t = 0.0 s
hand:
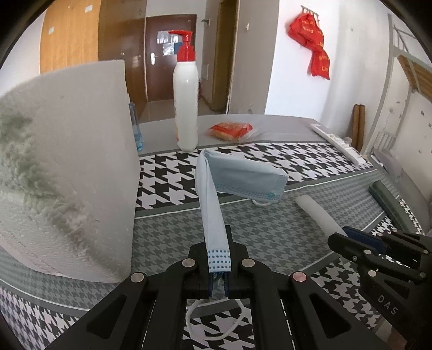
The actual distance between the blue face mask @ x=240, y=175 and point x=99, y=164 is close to 11 cm.
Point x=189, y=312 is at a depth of 10 cm.
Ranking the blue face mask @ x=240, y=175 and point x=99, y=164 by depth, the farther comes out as the blue face mask @ x=240, y=175.
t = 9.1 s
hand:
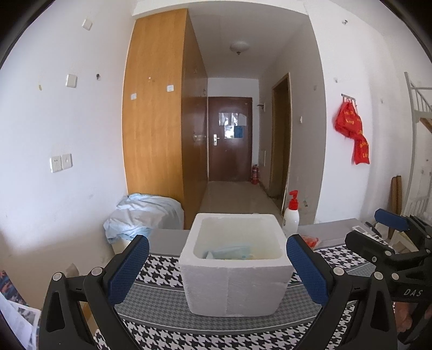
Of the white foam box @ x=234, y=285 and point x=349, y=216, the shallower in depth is the white foam box @ x=234, y=285.
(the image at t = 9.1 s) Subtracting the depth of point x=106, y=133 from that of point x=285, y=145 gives 143 cm.
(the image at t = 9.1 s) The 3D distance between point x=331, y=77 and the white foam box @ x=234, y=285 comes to 175 cm.
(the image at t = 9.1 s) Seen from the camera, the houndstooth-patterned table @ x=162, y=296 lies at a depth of 31 cm.
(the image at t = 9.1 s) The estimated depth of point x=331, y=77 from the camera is 101 cm.
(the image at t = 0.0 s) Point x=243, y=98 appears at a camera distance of 154 cm.
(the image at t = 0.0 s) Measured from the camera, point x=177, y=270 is 7 cm away.
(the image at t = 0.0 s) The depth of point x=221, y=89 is 235 cm.
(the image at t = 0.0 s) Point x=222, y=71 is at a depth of 213 cm.
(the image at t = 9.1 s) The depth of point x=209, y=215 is 38 cm.
